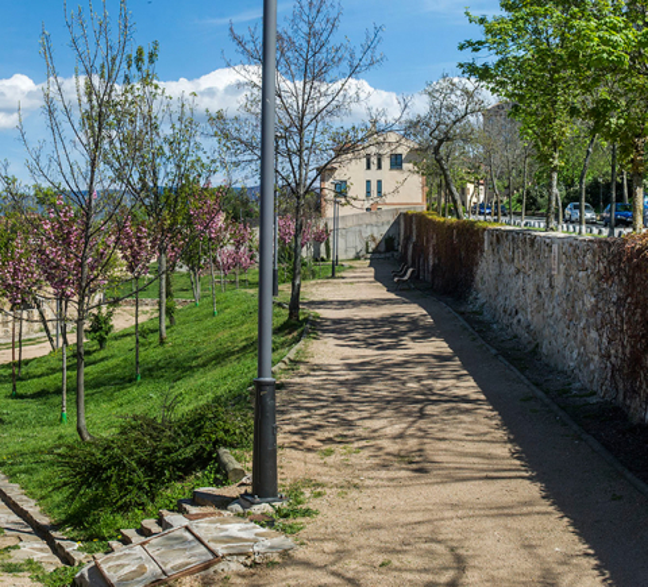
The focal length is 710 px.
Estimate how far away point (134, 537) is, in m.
6.719
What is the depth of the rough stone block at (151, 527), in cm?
666.4
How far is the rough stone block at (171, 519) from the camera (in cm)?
636.3
